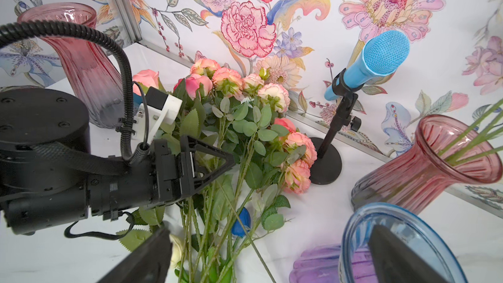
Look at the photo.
Query: Compared with the jaws, is the blue microphone on the left or the right?
Result: right
Query: Along the tool's pointing axis, how far past the tip is the stem located at (493, 151)?
Result: 153mm
Query: How far past the fingertips, in the pointing direction, is the blue microphone?
Result: 190mm
Query: Left or right of the claw is the stem located at (493, 151)?
Result: right
